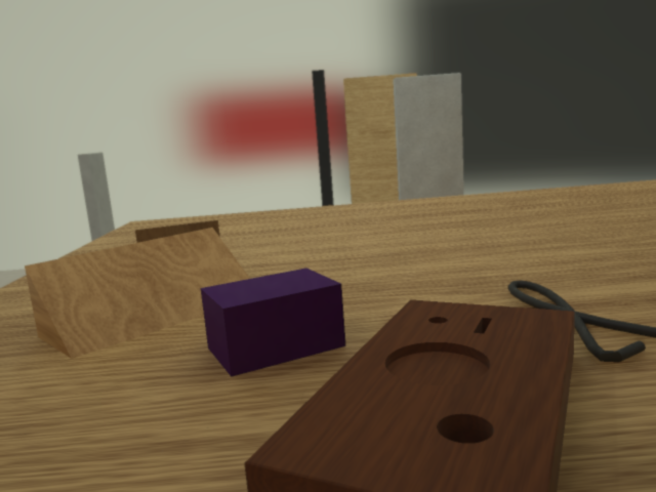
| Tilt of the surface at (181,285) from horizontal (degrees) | 40 |
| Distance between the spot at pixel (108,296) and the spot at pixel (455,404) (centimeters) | 26 |
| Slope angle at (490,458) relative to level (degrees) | 0 |
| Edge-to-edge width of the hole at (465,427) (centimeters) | 2 |
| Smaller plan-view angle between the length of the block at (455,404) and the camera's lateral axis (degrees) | 64 |
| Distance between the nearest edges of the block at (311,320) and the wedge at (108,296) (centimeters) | 6 |
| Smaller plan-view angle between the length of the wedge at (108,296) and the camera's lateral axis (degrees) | 45 |
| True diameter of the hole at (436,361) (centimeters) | 4 |
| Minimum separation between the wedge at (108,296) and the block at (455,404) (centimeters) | 14 |
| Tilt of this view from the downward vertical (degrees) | 78 |
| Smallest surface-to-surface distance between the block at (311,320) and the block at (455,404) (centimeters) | 3 |
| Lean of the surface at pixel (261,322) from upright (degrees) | 0 |
